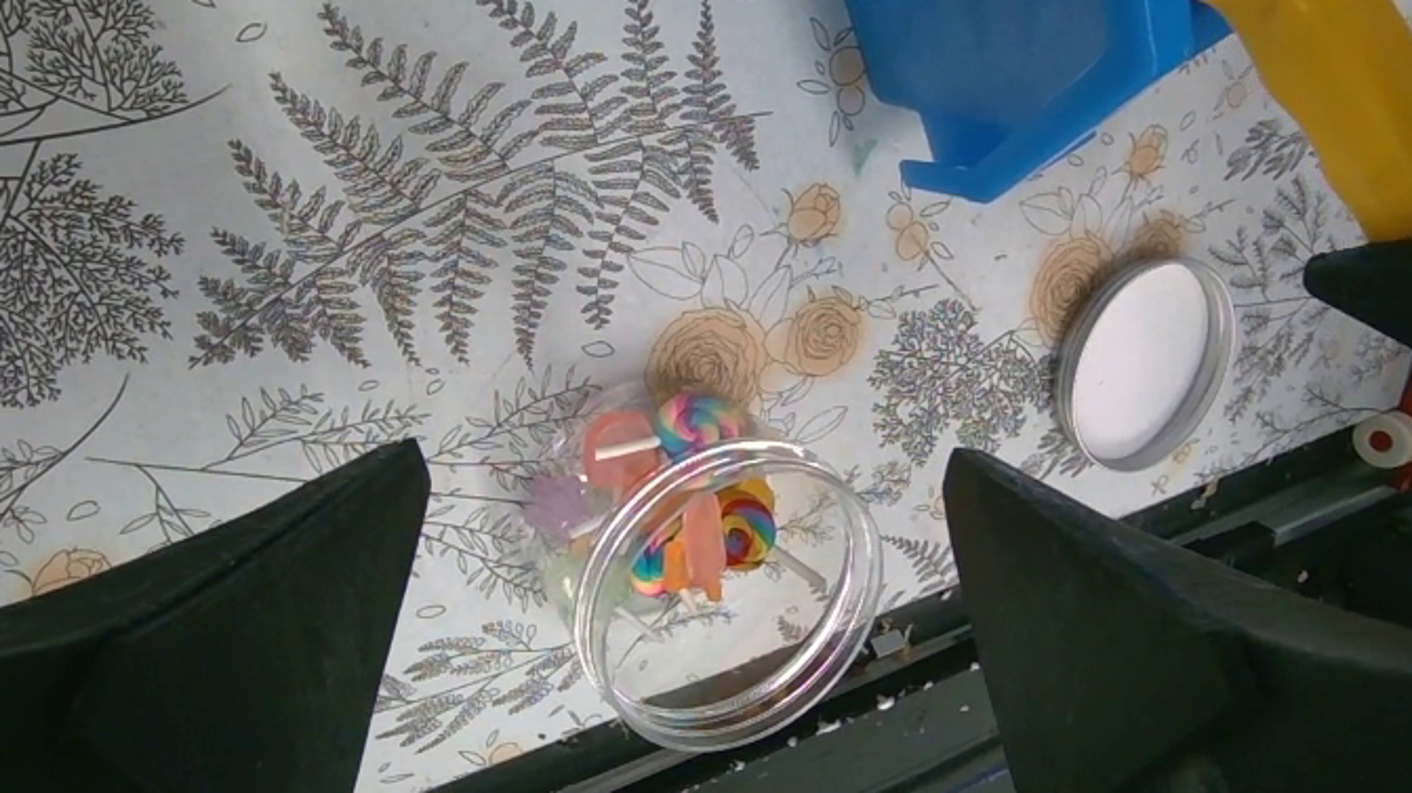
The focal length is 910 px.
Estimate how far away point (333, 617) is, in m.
0.11
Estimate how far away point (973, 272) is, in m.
0.31
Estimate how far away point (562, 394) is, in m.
0.26
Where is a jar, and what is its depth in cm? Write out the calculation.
Location: (708, 556)
Edge pixels: (579, 415), (817, 699)
Apparent size = sqrt((817 - 579)^2 + (699 - 415)^2) = 371 px
Real size: about 10.3 cm
Depth = focal length * real size / apparent size = 910 * 10.3 / 371 = 25.3 cm
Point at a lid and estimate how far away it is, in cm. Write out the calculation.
Location: (1147, 343)
Edge pixels: (1092, 457), (1197, 263)
Apparent size = sqrt((1197 - 1092)^2 + (457 - 263)^2) = 221 px
Real size: about 8.6 cm
Depth = focal length * real size / apparent size = 910 * 8.6 / 221 = 35.4 cm
